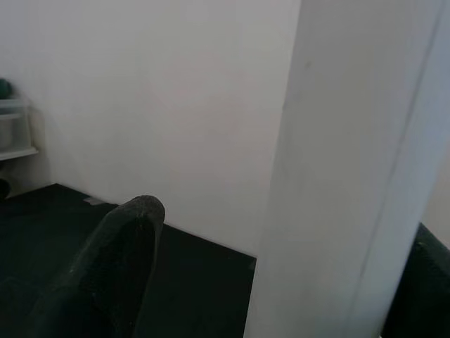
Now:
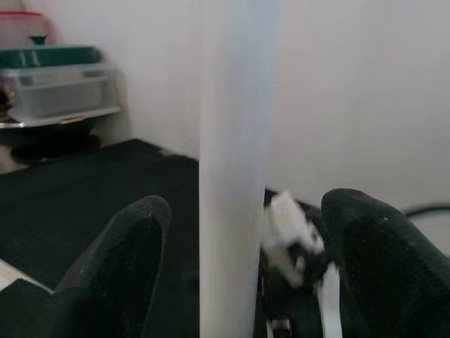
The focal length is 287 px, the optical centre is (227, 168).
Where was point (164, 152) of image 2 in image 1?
[92, 200]
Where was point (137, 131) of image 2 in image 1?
[58, 175]
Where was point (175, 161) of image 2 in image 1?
[107, 213]
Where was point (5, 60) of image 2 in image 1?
out of view
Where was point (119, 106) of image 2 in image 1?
[35, 148]
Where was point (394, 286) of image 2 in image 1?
on the gripper
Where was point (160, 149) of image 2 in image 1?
[87, 197]
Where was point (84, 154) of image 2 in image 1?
out of view
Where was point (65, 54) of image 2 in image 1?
out of view
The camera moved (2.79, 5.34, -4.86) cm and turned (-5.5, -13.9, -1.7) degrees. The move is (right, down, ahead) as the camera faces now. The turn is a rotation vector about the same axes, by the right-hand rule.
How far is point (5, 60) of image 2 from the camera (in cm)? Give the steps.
In image 1: out of view, so can't triangulate
Estimated depth ≈ 80.1 cm
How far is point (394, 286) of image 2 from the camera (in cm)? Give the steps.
In image 1: it moves with the camera, so can't triangulate
Estimated depth ≈ 6.5 cm
